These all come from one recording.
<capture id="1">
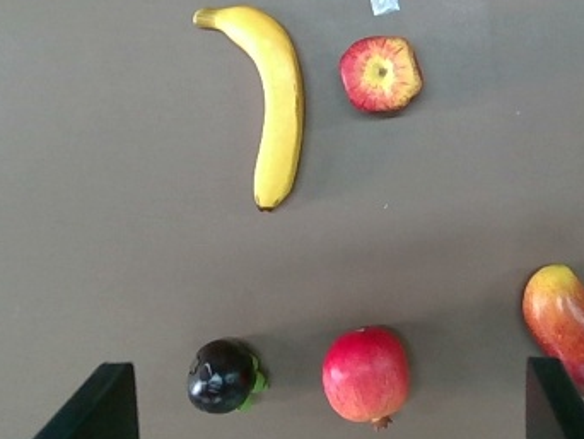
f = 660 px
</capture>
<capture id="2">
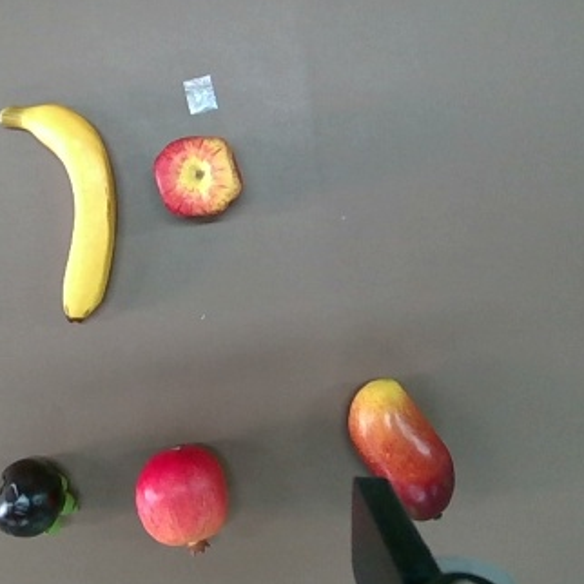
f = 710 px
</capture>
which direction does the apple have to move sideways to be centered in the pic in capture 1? Left
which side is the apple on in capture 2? Left
